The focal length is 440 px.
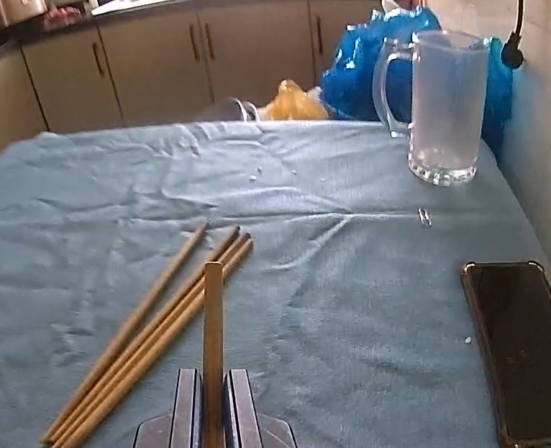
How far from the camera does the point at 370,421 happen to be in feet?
0.81

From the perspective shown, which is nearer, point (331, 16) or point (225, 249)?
point (225, 249)

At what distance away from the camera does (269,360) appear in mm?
287

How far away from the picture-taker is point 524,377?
0.25 meters

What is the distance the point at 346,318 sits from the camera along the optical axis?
0.32m

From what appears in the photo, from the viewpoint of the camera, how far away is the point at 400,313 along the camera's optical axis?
0.32m

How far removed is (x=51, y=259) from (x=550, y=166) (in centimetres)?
62.6

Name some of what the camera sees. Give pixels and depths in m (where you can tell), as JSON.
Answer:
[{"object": "glass mug", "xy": [443, 108]}, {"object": "black phone", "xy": [529, 352], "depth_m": 0.267}]

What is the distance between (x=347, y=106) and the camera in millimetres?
791

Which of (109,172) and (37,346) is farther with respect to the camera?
(109,172)

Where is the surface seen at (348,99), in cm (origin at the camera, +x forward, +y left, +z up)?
(77.9, -13.7, 22.7)

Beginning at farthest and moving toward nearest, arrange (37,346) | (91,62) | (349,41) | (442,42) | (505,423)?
(91,62) → (349,41) → (442,42) → (37,346) → (505,423)

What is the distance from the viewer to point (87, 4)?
158.1cm

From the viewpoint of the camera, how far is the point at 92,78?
1.51m

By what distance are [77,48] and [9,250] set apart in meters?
1.32

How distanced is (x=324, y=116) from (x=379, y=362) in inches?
27.60

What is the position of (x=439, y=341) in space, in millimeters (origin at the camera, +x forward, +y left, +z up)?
(293, -120, -80)

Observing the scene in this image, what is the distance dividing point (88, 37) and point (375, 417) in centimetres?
158.9
